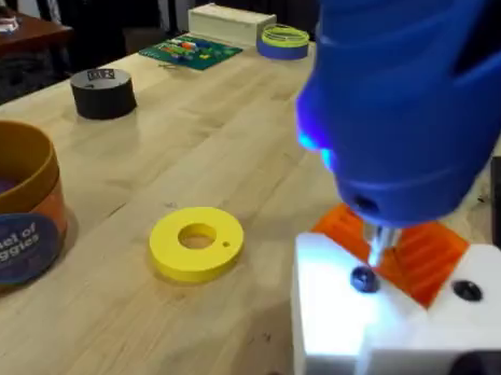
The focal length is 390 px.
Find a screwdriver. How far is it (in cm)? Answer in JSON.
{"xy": [422, 95], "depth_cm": 9.0}
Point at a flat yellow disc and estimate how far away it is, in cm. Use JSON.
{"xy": [197, 242], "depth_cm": 38.5}
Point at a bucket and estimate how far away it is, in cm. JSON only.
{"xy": [1, 220], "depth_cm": 28.2}
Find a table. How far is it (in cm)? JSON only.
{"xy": [206, 138], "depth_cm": 55.7}
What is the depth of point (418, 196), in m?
0.113
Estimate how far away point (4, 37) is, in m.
1.164
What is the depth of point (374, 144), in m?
0.104
